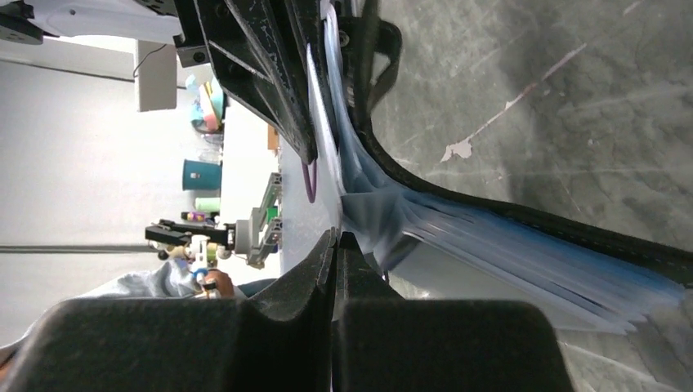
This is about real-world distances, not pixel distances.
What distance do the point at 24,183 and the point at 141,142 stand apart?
2.487ft

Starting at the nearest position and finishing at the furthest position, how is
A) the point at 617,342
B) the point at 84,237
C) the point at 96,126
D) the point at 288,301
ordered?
the point at 288,301 → the point at 617,342 → the point at 84,237 → the point at 96,126

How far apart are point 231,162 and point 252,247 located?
6.199 feet

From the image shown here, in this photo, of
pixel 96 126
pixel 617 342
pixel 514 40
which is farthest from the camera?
pixel 96 126

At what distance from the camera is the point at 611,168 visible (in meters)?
0.143

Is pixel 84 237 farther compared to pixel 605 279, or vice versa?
pixel 84 237

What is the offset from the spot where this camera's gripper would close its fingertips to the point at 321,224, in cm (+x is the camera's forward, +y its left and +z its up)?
(37.5, 4.0, -2.7)

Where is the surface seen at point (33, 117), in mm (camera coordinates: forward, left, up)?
(2493, 2267, 549)

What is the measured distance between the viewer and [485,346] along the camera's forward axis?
31 mm

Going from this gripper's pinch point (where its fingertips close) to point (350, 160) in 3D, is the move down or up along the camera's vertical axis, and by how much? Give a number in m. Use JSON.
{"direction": "up", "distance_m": 0.031}

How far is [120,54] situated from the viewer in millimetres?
2678

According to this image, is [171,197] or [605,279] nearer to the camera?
[605,279]

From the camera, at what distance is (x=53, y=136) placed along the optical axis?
2.505 m

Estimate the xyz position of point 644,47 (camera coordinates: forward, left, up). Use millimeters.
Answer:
(135, -112, 56)

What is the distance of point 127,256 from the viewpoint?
98.27 inches

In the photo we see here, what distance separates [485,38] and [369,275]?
189mm

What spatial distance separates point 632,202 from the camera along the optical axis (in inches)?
5.31

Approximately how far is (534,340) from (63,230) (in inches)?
122.17

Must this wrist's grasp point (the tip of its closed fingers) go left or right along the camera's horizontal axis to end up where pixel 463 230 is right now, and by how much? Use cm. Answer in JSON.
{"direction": "right", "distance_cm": 4.5}

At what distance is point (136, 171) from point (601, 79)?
304.7cm

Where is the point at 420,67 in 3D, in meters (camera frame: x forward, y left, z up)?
(0.291, -0.056, 0.105)

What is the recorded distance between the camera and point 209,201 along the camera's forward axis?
2.682 meters

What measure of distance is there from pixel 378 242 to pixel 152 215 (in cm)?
289.7

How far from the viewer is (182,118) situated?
290.8 centimetres

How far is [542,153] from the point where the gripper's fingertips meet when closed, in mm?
110

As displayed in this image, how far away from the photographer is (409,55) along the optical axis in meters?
0.311

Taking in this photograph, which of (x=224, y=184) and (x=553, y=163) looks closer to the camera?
(x=553, y=163)
